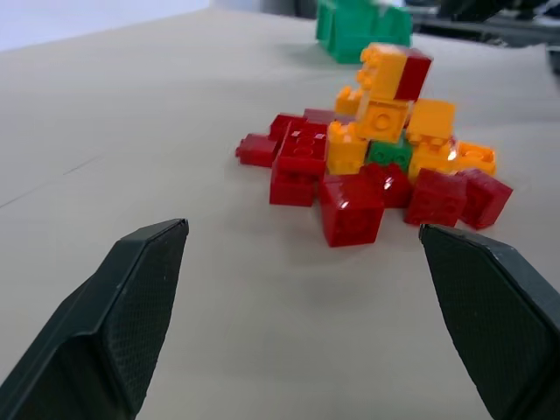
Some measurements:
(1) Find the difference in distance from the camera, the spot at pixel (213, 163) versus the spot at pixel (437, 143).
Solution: 45 millimetres
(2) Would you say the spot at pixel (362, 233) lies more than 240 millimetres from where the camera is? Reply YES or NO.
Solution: NO
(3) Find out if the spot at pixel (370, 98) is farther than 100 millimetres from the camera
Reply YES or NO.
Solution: YES
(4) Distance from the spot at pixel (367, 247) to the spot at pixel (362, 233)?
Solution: 11 millimetres
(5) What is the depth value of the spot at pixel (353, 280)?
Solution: 181 millimetres
